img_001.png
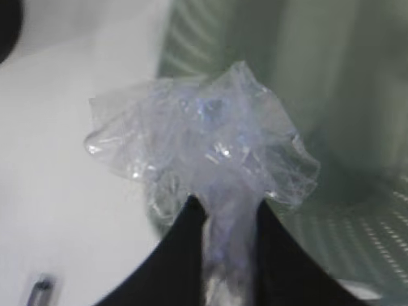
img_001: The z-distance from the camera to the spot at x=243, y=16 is 24.6 cm.
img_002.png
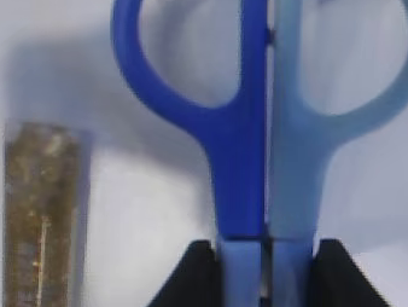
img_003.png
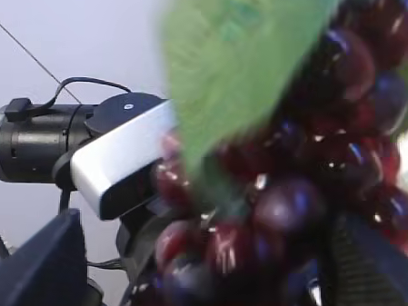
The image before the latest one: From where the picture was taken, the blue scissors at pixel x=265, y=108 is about 10.8 cm away.
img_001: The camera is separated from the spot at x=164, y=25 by 25.9 cm.
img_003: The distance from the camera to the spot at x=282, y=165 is 11.2 cm.
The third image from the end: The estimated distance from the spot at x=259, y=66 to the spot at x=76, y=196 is 14.9 cm.
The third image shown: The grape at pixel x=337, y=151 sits 11.2 cm from the camera.
